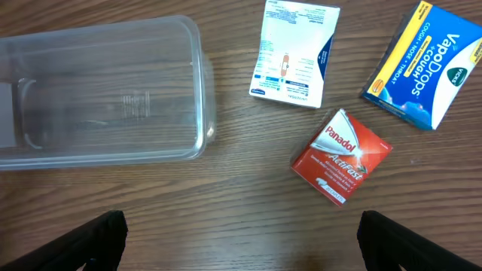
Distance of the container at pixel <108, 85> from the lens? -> around 339 millimetres
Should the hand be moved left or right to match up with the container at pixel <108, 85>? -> left
